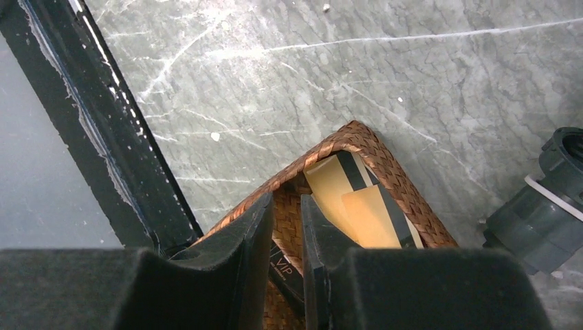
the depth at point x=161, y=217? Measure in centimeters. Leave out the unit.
35.5
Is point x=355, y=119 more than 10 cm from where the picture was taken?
yes
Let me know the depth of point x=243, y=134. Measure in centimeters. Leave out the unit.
29.9
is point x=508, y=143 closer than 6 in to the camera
no
